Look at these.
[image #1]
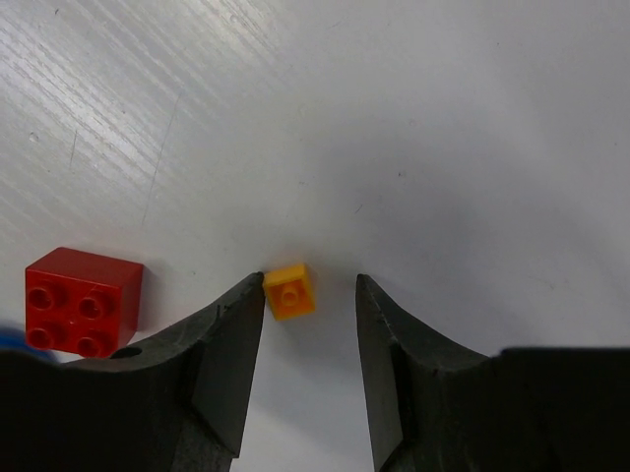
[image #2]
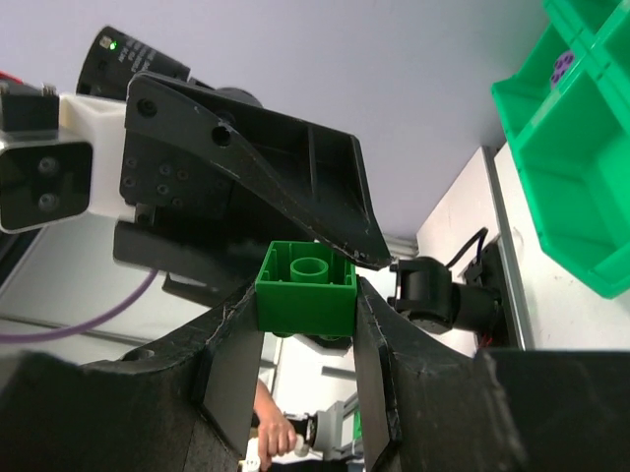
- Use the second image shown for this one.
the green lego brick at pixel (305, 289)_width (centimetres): 3.1
